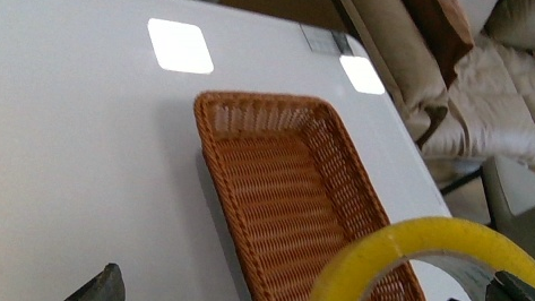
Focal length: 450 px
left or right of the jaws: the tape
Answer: Right.
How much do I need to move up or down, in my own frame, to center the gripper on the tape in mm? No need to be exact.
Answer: Down 30 mm.
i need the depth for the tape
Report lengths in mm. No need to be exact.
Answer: About 146 mm.
